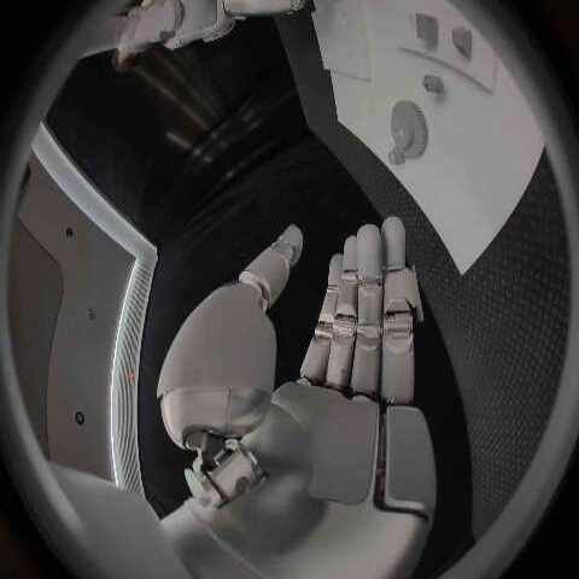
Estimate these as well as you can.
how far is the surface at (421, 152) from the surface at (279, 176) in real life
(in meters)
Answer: 1.545 m
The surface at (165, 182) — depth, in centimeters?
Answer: 128.3 cm
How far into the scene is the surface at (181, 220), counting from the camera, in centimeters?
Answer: 169.5 cm
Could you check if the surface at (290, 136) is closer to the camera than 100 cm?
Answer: No
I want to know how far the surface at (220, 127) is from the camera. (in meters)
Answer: 1.144 m
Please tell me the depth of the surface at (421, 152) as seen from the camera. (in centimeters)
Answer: 13.3 cm
